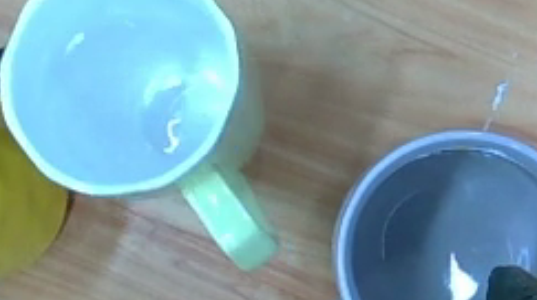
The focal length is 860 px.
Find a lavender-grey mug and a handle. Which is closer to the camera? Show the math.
Lavender-grey mug: at (458, 204), depth ≈ 37.2 cm
Handle: at (217, 193), depth ≈ 29.6 cm
Depths: 29.6 < 37.2
Answer: handle
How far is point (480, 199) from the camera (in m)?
0.367
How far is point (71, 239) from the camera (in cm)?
40.6
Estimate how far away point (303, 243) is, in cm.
39.1
